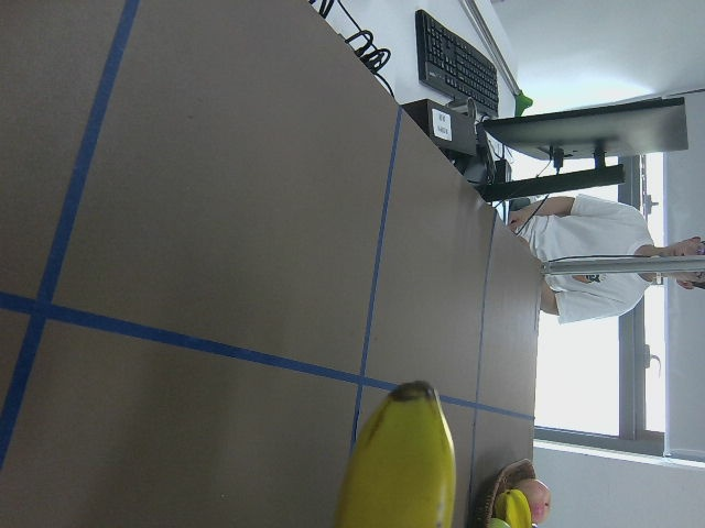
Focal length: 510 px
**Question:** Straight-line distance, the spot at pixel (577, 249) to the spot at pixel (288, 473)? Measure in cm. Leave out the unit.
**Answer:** 193.1

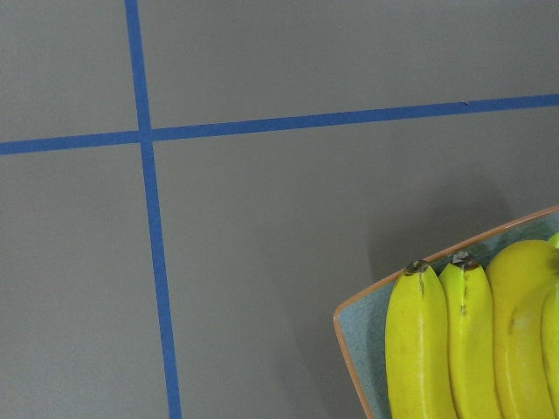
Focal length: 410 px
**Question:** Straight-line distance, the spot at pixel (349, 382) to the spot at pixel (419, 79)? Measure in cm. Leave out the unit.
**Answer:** 26.3

